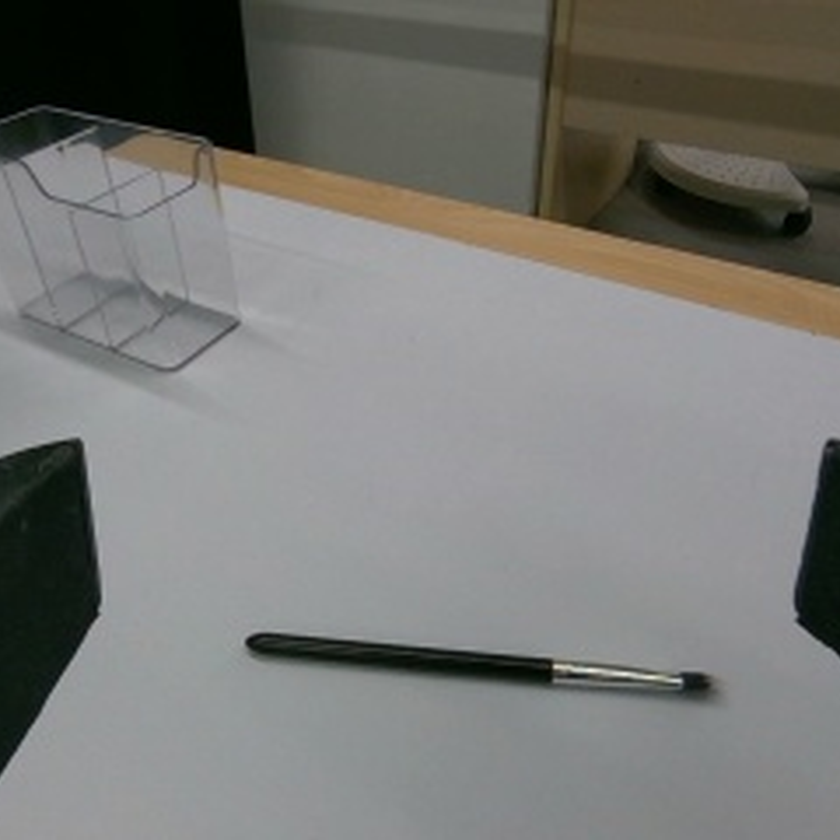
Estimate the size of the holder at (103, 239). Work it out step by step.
Actual size ≈ 15.0 cm
Opposite edges: (67, 109), (163, 369)
Apparent size = √((163 - 67)² + (369 - 109)²) = 277 px
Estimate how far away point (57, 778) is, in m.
0.227
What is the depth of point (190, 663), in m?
0.257
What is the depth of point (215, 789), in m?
0.223
